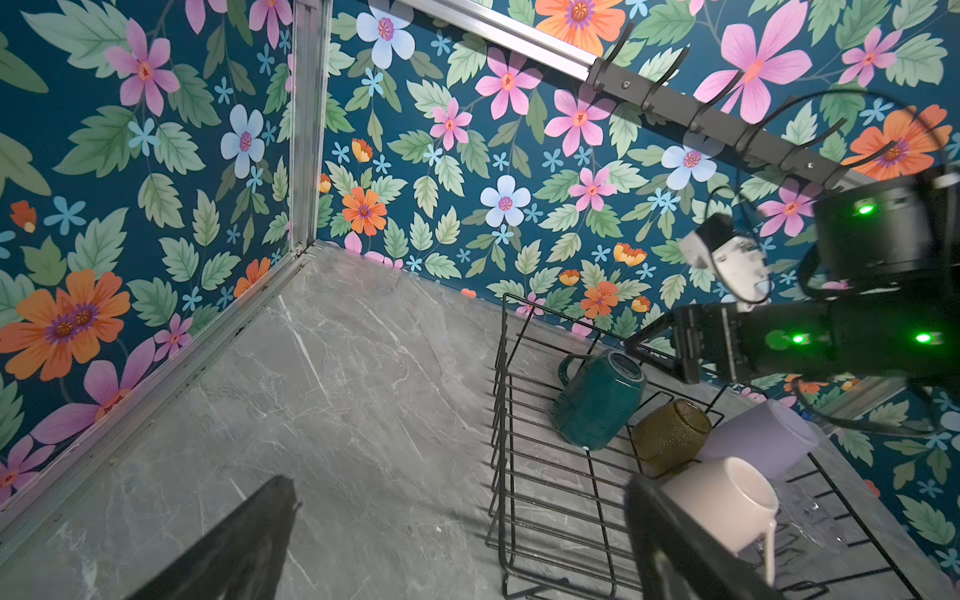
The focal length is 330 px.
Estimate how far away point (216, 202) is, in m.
0.440
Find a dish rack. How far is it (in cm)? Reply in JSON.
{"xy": [558, 538], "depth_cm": 37.4}
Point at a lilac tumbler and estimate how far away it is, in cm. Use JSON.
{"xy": [768, 436], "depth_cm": 40.7}
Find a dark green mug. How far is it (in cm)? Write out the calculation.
Position in the image: (598, 401)
Endpoints: (593, 450), (605, 352)
Size in pixels = √((605 - 593)² + (450 - 352)²) = 99 px
Actual size ≈ 12.7 cm
Distance = focal length × actual size / size in pixels = 330 × 12.7 / 99 = 42.3 cm
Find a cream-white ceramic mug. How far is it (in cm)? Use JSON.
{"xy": [721, 490], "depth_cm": 34.3}
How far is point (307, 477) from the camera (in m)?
0.341
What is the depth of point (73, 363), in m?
0.320
